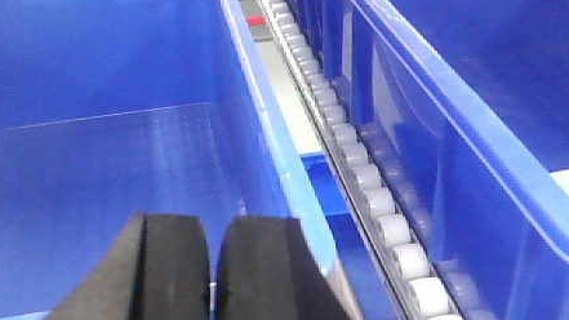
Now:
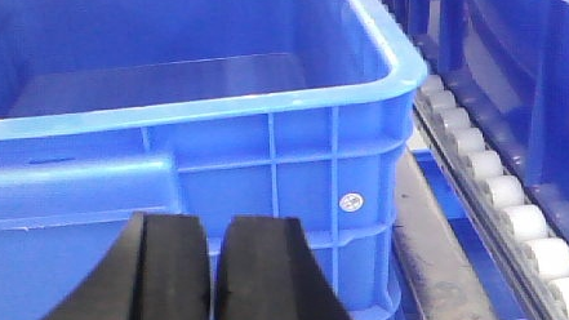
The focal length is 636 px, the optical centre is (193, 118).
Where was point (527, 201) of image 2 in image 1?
[430, 273]
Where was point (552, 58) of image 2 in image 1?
[449, 165]
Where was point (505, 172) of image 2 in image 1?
[411, 238]
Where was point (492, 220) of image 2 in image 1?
[401, 290]
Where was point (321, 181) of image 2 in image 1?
out of view
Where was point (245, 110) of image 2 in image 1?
hidden
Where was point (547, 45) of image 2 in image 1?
[445, 152]
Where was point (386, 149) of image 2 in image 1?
out of view
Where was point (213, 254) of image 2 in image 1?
out of view
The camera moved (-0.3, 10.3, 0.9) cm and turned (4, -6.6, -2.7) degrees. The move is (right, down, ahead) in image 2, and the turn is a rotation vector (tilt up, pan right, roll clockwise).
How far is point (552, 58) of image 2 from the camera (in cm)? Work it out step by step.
In image 1: (449, 165)
Lens distortion: small
With the camera's turn undone = (449, 165) rotated by (-4, 6.6, 2.7) degrees = (538, 229)
Disparity in y = 229 - 58 = 171 px
Pixels from centre = 229 - 118 = 111 px
Depth = (focal length * move down - pixels from centre * move ahead) / disparity = (636 * 10.3 - 111 * 0.9) / 171 = (6550.8 - 99.9) / 171 = 6450.9 / 171 = 37.7 cm
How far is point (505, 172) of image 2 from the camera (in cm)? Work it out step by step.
In image 1: (411, 238)
Lens distortion: small
With the camera's turn undone = (411, 238) rotated by (-4, 6.6, 2.7) degrees = (494, 304)
Disparity in y = 304 - 172 = 132 px
Pixels from centre = 304 - 118 = 186 px
Depth = (focal length * move down - pixels from centre * move ahead) / disparity = (636 * 10.3 - 186 * 0.9) / 132 = (6550.8 - 167.4) / 132 = 6383.4 / 132 = 48.4 cm
